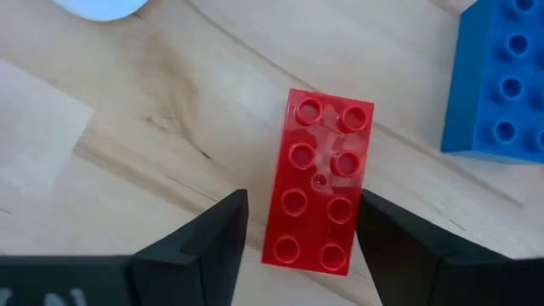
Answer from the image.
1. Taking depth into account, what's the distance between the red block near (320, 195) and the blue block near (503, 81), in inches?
approx. 3.1in
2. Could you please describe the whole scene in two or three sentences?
The view looks down on a pale surface with a wood-grain pattern, where a red studded block sits between two black gripper fingers. Part of a blue studded block is visible at the upper right. At the left are a flat white patch and, near the top, part of a pale blue rounded object.
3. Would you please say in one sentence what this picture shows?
A red studded toy block sits between two black gripper fingers above a pale, wood-patterned surface, with part of a blue studded block at the right.
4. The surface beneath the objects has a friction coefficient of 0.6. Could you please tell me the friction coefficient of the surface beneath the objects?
It is 0.6.
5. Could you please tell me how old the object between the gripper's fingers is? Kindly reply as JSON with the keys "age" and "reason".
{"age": null, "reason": "The object's age cannot be told from a photo."}
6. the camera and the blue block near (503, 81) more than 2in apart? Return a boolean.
true
